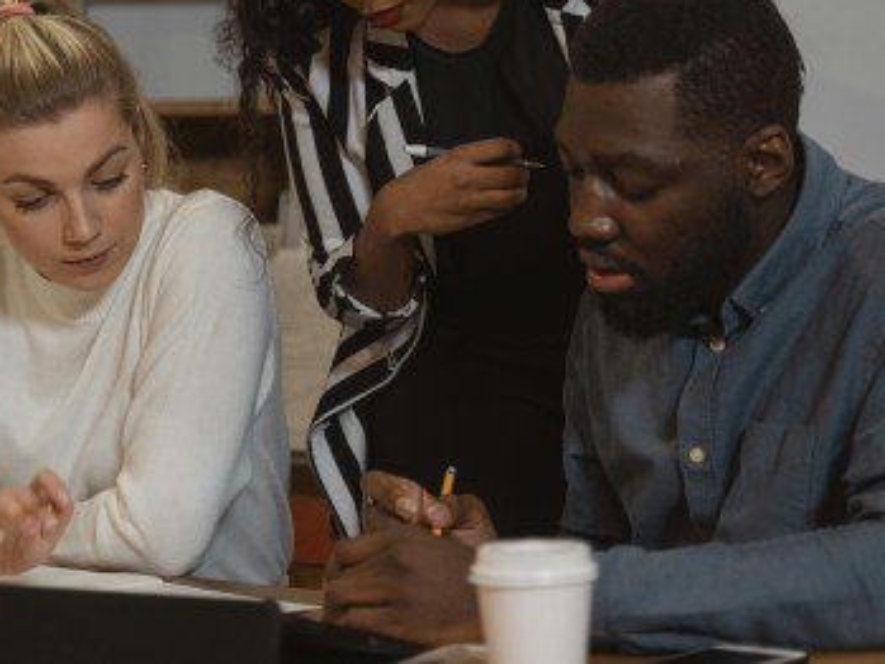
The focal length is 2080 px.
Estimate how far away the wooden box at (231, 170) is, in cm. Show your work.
Edge pixels: (172, 164), (285, 164)
Actual span ≈ 21.9 cm
Span in the image = 285 - 172 = 113 px
Depth = focal length * actual span / span in the image = 2080 * 21.9 / 113 = 403.1 cm
